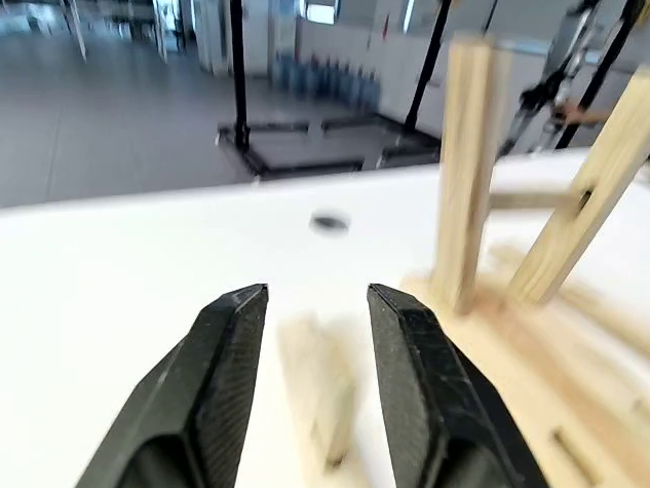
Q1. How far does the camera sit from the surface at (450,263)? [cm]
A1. That's 26.9 cm.

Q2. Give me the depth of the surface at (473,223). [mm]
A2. Estimated at 239 mm.

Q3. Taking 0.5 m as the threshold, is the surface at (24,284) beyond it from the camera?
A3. no

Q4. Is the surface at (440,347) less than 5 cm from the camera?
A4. no

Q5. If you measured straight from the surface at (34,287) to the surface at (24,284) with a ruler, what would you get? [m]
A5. Straight line: 0.012 m.

